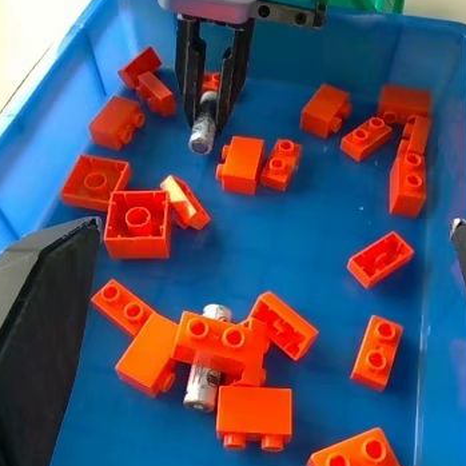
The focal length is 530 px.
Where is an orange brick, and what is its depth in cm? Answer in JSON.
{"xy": [373, 367], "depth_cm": 21.8}
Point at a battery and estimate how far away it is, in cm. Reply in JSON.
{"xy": [203, 381], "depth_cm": 21.6}
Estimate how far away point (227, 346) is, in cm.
20.5
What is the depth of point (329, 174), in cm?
29.6
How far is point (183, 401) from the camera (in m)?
0.224
